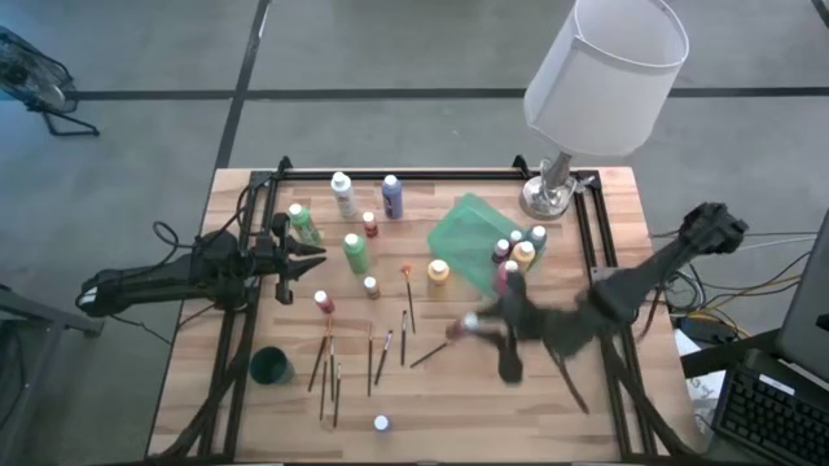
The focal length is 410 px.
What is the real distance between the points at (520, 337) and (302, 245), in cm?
47.3
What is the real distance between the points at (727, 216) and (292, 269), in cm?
78.3
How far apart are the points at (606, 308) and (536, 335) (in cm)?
11.3
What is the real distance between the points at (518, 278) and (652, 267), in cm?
20.5
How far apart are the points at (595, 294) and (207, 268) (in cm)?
69.2
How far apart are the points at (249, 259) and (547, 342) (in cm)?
57.8
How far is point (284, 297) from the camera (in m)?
0.794
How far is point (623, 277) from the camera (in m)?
0.633
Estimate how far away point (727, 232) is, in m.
0.679
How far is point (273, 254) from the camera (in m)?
0.778
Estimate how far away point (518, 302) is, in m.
0.630
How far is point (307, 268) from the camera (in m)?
0.859
